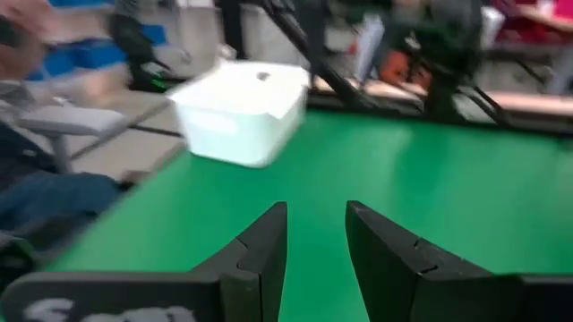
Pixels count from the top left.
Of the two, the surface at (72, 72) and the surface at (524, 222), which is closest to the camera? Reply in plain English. The surface at (72, 72) and the surface at (524, 222) differ in depth, and the closer of them is the surface at (524, 222).
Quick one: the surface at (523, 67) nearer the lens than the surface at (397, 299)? no
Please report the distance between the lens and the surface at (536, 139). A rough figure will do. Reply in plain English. Seen from the camera, the surface at (536, 139) lies at a depth of 0.4 metres.
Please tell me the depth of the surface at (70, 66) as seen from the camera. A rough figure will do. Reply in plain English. Looking through the camera, the surface at (70, 66) is about 2.5 metres away.
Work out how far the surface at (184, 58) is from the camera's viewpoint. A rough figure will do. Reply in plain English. Measured from the camera, the surface at (184, 58) is 3.4 metres away.
